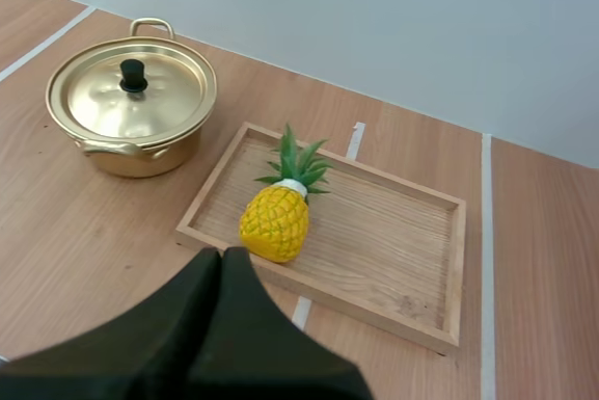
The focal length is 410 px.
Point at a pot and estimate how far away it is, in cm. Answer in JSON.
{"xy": [139, 159], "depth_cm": 37.1}
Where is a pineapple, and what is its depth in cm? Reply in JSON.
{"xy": [276, 219], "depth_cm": 34.1}
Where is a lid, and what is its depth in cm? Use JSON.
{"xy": [171, 91], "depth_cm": 41.7}
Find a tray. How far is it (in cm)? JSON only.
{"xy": [381, 235], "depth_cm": 40.9}
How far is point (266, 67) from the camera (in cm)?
58.2
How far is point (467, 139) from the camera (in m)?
0.527
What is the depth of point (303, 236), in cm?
35.4
